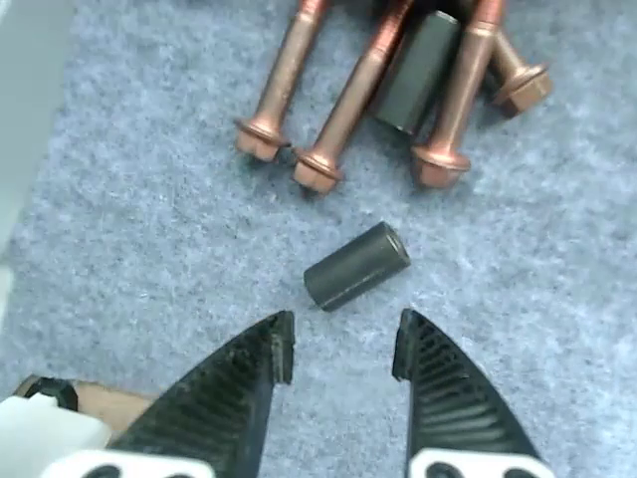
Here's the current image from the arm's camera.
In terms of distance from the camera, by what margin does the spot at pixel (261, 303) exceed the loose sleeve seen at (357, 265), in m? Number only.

0.023

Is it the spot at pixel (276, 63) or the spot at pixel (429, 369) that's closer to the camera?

spot at pixel (429, 369)

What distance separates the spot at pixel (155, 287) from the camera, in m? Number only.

0.179

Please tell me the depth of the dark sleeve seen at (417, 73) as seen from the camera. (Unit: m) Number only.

0.132

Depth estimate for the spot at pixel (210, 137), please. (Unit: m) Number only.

0.161

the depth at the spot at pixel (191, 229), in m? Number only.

0.170

